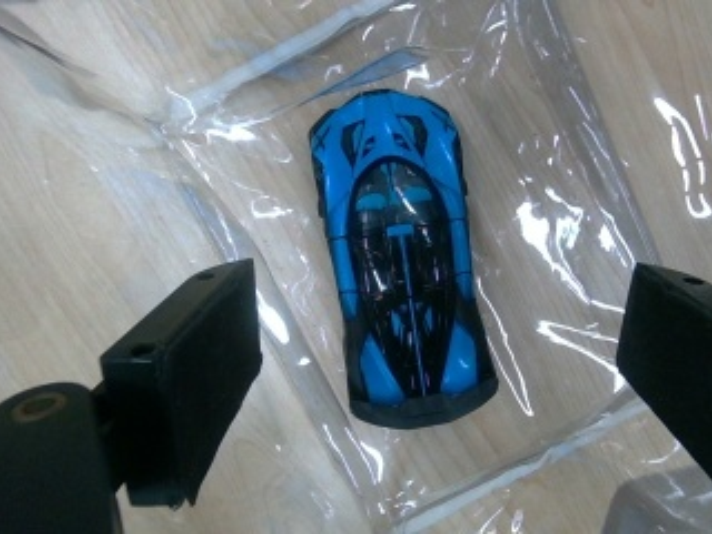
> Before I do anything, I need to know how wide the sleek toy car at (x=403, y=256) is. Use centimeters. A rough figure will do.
~6 cm
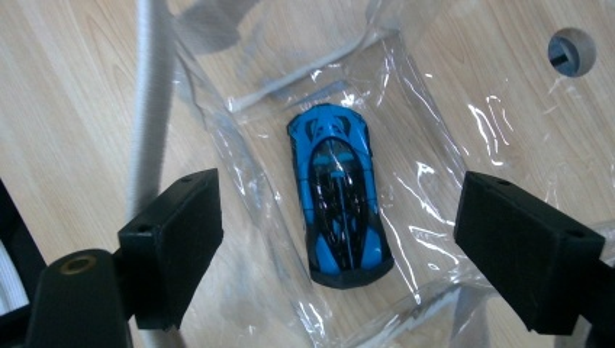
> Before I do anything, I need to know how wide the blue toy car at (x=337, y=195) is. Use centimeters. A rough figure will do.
~6 cm
